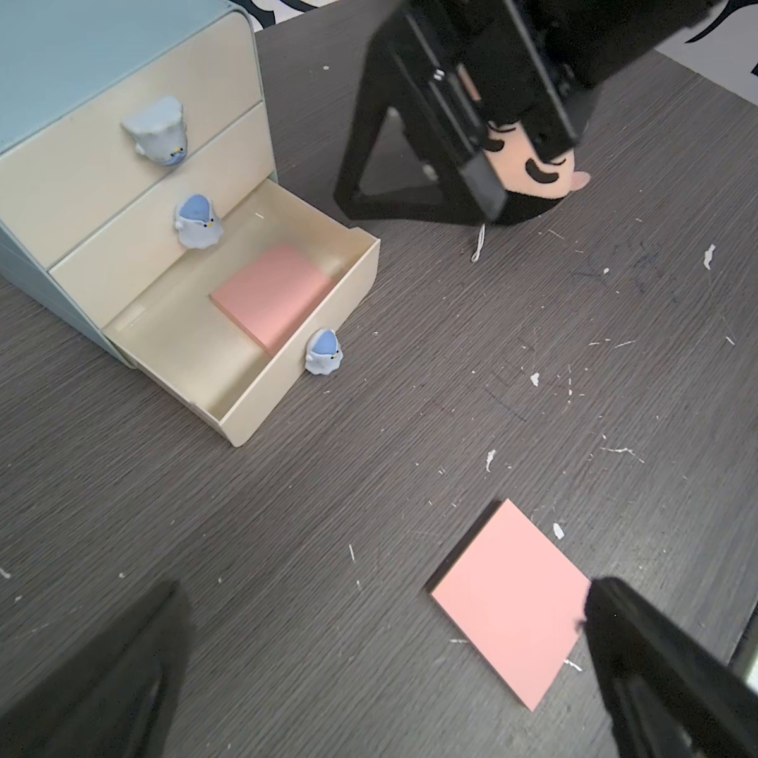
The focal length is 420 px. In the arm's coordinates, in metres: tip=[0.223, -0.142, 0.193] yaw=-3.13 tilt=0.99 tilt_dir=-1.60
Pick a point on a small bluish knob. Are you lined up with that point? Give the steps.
Small bluish knob: at (323, 352)
Where the gripper would land if lowered straight down: (364, 618)
Gap right in the picture ≈ -0.030 m
Gap up in the picture ≈ 0.151 m
Picture right, in the arm's axes = (cos(yaw), sin(yaw)) = (cos(-3.13), sin(-3.13)) = (-1.000, -0.012)
Picture up, in the arm's axes = (-sin(yaw), cos(yaw)) = (0.012, -1.000)
Move = gap right × picture right + gap up × picture up = -0.030 × (-1.000, -0.012) + 0.151 × (0.012, -1.000) = (0.032, -0.151) m
New position = tip + move = (0.223, -0.142) + (0.032, -0.151) = (0.255, -0.293) m
Length of the move = √(0.032² + (-0.151)²) = 0.154 m
Lined up (within 0.02 m)? 0.154 ≥ 0.02, so no
